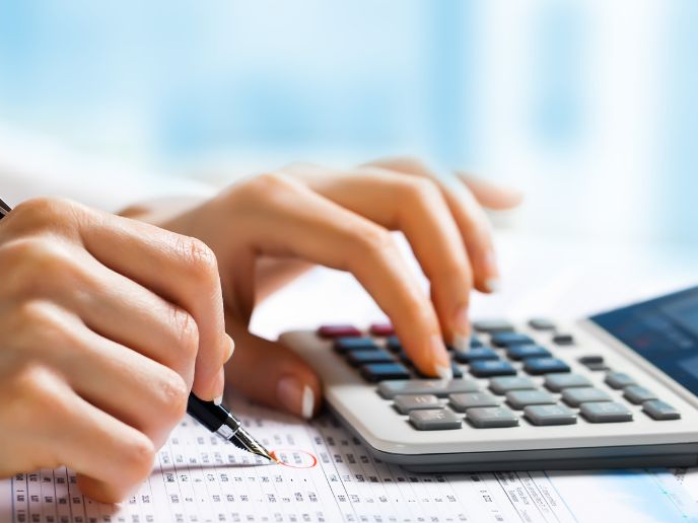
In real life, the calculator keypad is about ten centimetres long.
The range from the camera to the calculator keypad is forty-seven centimetres.
